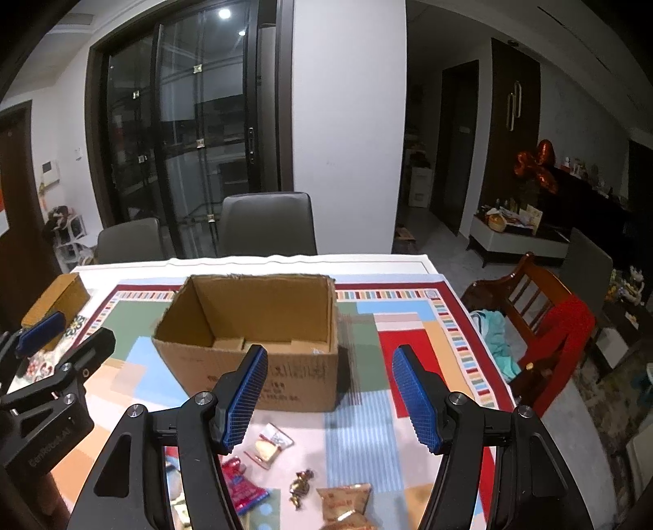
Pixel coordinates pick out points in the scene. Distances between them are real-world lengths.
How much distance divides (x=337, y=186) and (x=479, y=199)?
1629 mm

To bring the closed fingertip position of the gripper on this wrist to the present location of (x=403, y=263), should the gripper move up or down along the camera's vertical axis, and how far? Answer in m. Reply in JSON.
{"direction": "up", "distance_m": 0.085}

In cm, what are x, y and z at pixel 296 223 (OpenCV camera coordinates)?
(-12.8, -21.4, 92.0)

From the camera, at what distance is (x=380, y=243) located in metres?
1.518

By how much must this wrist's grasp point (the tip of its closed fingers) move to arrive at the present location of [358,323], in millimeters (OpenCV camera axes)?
(55, 48, 364)

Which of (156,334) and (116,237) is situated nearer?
(156,334)

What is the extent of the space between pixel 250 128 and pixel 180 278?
1.010 m

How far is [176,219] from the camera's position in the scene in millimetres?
1498

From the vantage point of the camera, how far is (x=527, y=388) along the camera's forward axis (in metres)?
0.449

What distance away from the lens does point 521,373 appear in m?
0.426

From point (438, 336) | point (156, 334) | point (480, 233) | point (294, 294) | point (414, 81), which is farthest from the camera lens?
point (414, 81)

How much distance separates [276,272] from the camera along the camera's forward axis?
64.5cm

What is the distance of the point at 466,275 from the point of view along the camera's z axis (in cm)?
195.4

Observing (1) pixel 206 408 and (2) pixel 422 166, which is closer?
(1) pixel 206 408

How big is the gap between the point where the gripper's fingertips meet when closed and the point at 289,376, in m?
0.164

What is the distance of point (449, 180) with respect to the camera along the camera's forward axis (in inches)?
107.91

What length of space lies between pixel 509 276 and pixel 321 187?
1.026 meters

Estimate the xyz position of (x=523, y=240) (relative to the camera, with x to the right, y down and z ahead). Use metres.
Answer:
(1.823, -0.382, 1.838)

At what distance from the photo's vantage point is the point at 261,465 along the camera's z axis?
25.8 centimetres

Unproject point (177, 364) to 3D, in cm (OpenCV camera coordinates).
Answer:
(-19.4, 10.6, 26.5)

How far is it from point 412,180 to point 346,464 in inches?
137.99

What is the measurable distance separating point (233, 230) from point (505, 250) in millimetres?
2234

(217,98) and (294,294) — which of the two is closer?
(294,294)

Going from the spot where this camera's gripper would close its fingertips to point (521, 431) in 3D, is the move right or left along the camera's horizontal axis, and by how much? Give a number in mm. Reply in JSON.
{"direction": "right", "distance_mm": 61}

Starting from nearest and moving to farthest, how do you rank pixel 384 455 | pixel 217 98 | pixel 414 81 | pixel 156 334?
pixel 156 334 → pixel 384 455 → pixel 217 98 → pixel 414 81

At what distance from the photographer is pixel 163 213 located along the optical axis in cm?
148.3

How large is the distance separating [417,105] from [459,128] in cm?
104.4
